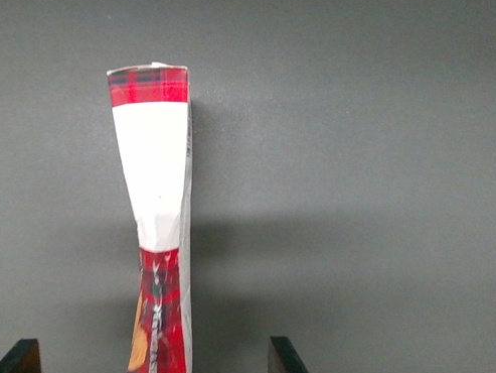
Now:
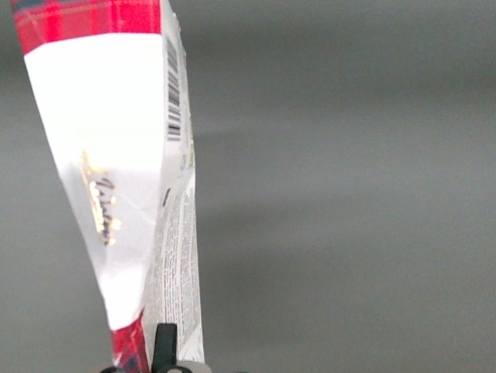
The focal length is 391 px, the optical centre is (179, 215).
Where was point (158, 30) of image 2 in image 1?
moved
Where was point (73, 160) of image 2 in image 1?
moved
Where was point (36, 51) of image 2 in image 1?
moved
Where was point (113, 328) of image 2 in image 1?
moved
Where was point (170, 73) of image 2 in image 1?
moved
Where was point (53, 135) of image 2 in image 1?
moved
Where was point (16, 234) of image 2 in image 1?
[319, 213]
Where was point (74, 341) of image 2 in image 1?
out of view
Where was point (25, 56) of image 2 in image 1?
moved
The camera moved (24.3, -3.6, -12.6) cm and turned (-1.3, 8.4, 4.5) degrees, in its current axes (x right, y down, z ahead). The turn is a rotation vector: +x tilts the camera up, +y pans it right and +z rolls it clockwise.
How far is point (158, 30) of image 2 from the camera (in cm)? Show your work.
Same point in image 1: it moved, so can't triangulate
Depth by eye ≈ 9.8 cm
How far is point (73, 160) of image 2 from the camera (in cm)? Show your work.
Same point in image 1: it moved, so can't triangulate
Depth by eye ≈ 9.9 cm
